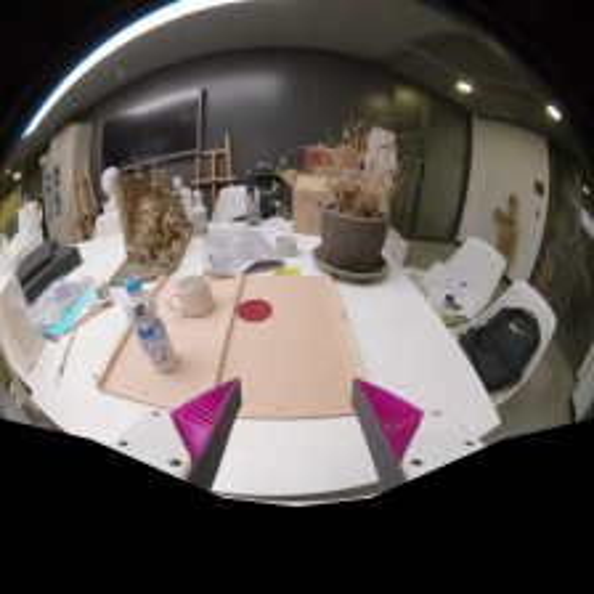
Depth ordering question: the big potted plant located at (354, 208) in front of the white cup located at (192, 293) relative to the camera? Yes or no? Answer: No.
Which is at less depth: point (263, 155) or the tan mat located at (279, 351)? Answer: That's the tan mat located at (279, 351).
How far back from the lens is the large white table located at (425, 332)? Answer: It's roughly 52.9 cm from the lens.
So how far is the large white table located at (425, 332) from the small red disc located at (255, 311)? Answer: Around 44.1 cm, point to point.
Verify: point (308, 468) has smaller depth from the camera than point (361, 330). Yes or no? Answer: Yes.
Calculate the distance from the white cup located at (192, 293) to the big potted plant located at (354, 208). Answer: 51.9 cm or so.
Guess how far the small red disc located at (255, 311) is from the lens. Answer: It's about 57.4 cm away.
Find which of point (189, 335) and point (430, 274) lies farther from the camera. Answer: point (430, 274)
